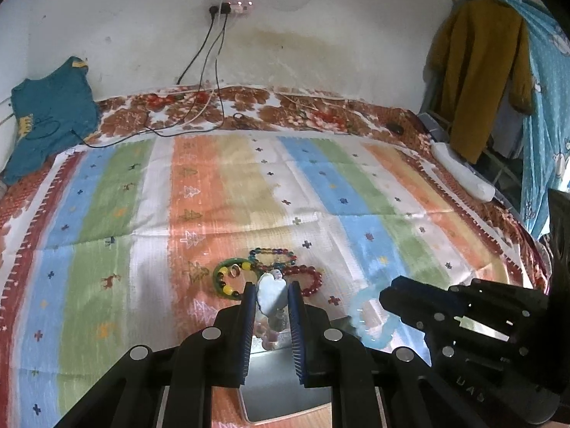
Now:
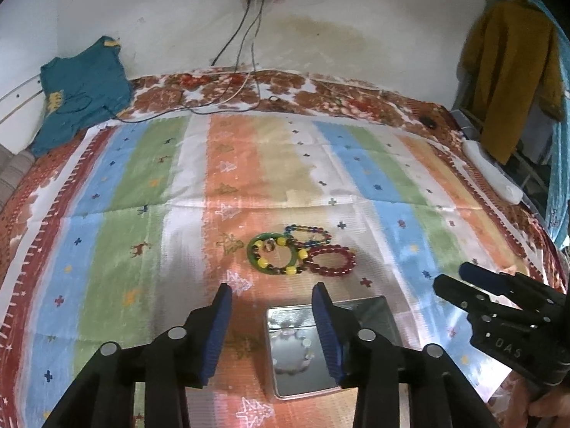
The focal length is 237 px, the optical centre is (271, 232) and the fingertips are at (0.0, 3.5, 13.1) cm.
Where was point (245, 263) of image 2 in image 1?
[211, 291]
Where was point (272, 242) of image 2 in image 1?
[237, 268]
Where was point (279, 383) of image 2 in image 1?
[251, 408]
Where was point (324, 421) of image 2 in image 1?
out of view
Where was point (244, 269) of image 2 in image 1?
[211, 297]
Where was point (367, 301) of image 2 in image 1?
[336, 320]
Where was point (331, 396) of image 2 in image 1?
[307, 416]
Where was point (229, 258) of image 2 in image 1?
[196, 286]
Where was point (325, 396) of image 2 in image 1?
[301, 416]
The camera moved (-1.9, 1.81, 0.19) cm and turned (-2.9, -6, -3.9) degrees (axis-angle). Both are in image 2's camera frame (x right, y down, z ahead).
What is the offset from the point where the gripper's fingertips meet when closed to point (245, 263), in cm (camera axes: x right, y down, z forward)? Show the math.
Match in image 1: (211, 291)
Lens distortion: too large to triangulate
Depth by eye ≈ 32.8 cm
Right of the camera = (x - centre x) · depth / focal length = (245 - 271) · 32.8 / 237 = -3.6 cm
Down from the camera = (y - centre y) · depth / focal length = (263 - 232) · 32.8 / 237 = 4.3 cm
From the fingertips = (right, down, depth) - fingertips = (-3.6, 4.3, 32.8) - (0.0, 3.5, 13.1) = (-3.6, 0.8, 19.7) cm
Would the fingertips close on that exact spot? no
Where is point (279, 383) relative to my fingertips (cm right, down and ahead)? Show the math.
Match in image 1: (251, 408)
Lens distortion: too large to triangulate
Depth by eye ≈ 17.2 cm
Right of the camera ≈ 0.6 cm
Down from the camera ≈ 12.9 cm
From the fingertips = (right, down, depth) - fingertips = (0.6, 12.9, 17.2) - (0.0, 3.5, 13.1) = (0.6, 9.4, 4.1) cm
Would the fingertips close on that exact spot? no
